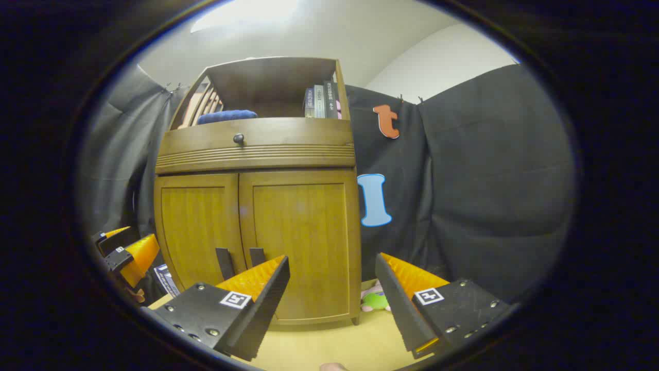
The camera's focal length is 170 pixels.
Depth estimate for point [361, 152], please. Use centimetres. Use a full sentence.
Point [361, 152] sits 87.5 centimetres from the camera.
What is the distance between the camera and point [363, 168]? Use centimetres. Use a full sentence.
From where the picture was taken, point [363, 168] is about 86.4 centimetres away.
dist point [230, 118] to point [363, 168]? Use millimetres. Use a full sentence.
A straight line from point [230, 118] to point [363, 168] would be 687 millimetres long.
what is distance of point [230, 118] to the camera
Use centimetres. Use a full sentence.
The range from the camera to point [230, 118] is 35.3 centimetres.
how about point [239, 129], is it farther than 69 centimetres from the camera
No.
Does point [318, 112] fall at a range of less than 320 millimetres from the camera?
No.
